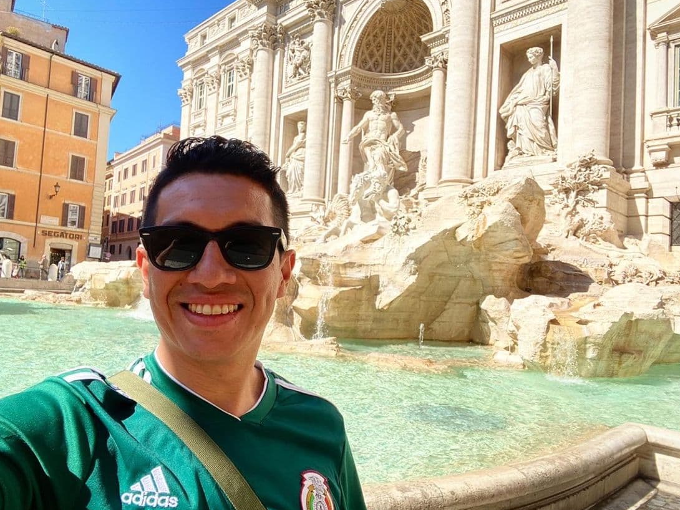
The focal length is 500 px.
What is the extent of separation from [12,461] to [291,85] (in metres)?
21.3

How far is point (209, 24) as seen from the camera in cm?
2615

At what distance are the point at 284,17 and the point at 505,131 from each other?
38.5 ft

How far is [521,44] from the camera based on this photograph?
14026mm

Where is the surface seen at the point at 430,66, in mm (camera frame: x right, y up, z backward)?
(2832, 5939, -15771)

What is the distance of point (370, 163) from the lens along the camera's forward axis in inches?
628

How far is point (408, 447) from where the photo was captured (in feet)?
10.2

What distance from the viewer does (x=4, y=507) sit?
23.4 inches

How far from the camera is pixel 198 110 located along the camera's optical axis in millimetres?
26602

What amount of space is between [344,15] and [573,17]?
8.89m

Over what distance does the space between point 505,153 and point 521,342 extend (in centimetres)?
916

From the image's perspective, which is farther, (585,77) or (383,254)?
(585,77)

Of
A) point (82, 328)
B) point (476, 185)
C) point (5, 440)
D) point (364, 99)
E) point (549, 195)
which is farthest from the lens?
point (364, 99)

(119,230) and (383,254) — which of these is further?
(119,230)

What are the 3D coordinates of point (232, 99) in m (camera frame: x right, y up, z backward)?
(-5.22, 7.54, -24.05)

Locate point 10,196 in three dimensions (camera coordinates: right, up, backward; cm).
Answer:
(-1559, 279, -2323)

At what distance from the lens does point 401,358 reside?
5.95 metres

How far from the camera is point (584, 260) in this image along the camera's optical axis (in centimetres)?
914

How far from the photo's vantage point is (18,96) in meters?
23.7

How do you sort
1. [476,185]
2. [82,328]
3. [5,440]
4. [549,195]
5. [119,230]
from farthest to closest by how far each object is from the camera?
[119,230] → [549,195] → [476,185] → [82,328] → [5,440]

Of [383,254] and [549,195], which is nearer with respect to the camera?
[383,254]

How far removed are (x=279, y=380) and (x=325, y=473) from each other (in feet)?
0.80

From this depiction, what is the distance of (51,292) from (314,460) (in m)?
15.3
